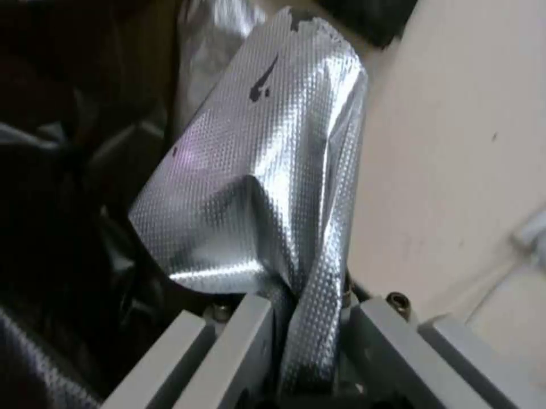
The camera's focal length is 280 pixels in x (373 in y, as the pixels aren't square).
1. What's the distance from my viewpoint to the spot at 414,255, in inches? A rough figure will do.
The camera is 20 inches from the spot at 414,255.
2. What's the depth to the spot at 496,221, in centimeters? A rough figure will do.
Depth: 43 centimeters.
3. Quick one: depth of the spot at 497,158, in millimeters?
I'd estimate 399 millimeters.
